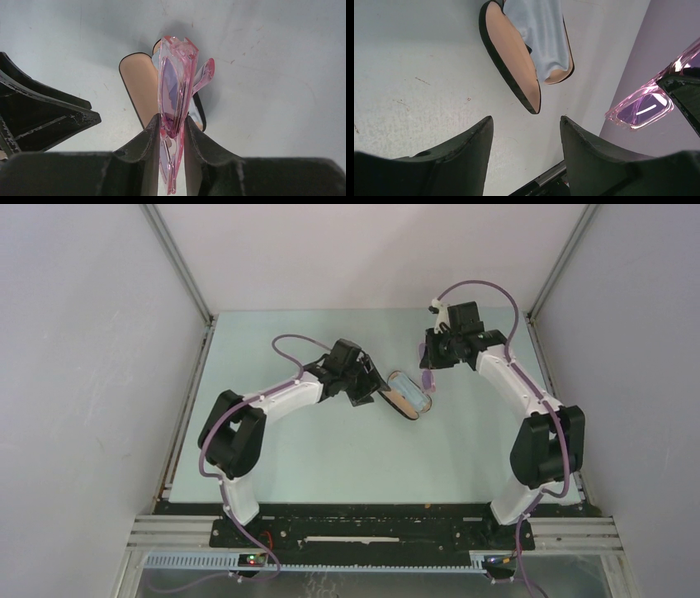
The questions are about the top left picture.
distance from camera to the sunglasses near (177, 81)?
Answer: 0.124 meters
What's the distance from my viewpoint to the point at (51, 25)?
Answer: 0.348 meters
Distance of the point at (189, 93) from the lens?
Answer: 0.127 meters
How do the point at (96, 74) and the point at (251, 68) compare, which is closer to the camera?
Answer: the point at (251, 68)
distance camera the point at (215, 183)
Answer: 0.047 meters
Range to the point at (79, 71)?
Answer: 0.350 meters
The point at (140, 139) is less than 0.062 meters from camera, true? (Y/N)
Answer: N
